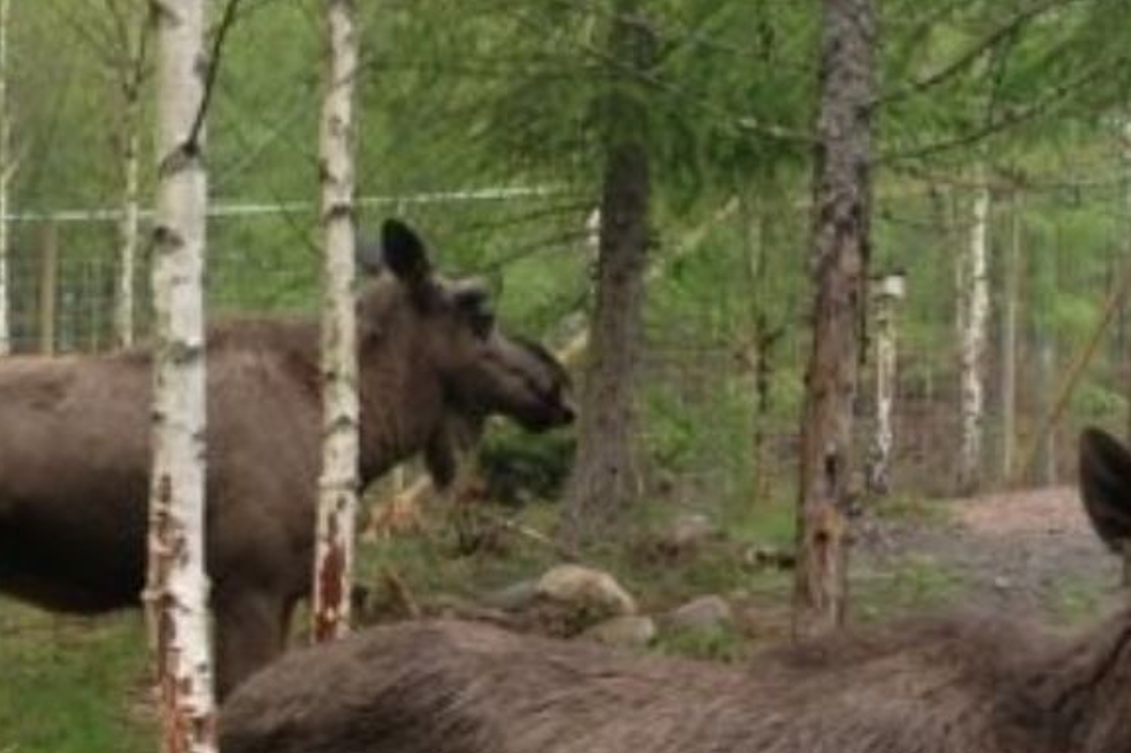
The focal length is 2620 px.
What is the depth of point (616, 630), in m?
12.461
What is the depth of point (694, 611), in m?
13.039
